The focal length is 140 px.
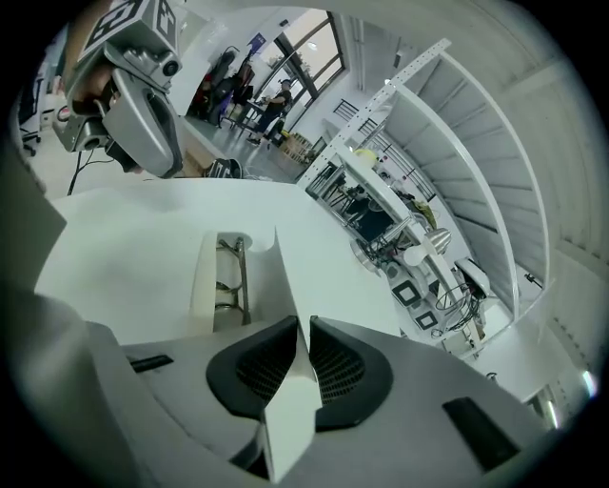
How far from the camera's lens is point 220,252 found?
0.15 m

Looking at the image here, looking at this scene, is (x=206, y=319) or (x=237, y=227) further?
(x=237, y=227)

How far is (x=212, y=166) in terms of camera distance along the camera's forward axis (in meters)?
1.17

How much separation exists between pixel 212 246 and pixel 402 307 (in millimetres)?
1193

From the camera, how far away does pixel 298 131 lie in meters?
4.82

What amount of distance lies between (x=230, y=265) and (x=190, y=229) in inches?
2.85

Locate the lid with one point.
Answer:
[284, 272]

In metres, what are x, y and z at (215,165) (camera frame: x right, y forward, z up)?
(-0.860, 1.154, 0.761)

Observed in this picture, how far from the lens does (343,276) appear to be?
339mm

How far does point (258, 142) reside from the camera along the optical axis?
292.6 cm

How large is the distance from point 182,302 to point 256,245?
13.1 centimetres

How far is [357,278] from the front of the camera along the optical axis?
383 mm

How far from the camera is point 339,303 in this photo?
25.6 cm

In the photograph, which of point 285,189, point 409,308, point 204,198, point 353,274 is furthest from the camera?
point 409,308

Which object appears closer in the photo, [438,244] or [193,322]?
[193,322]

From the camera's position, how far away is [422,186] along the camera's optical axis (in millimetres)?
4448

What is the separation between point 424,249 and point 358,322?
231 millimetres

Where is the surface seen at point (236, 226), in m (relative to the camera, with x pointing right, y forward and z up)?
(-0.107, 0.212, 0.028)
